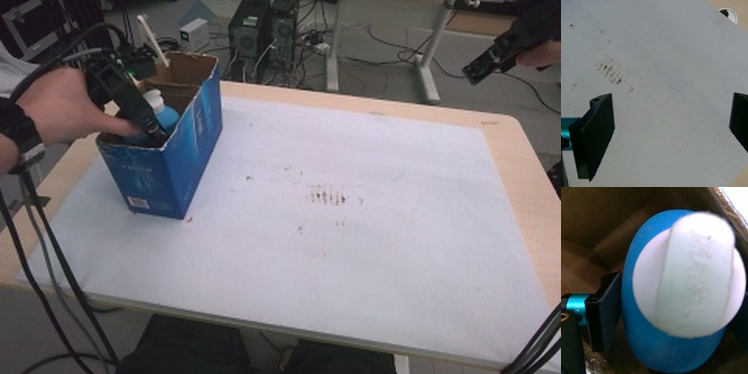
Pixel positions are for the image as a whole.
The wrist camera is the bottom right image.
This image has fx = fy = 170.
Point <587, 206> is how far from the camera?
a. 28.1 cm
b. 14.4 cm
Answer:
b. 14.4 cm
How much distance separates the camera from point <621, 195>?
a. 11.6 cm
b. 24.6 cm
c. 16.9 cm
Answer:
c. 16.9 cm
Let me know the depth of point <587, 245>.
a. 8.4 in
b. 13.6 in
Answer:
a. 8.4 in
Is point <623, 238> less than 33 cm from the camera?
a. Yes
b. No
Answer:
a. Yes
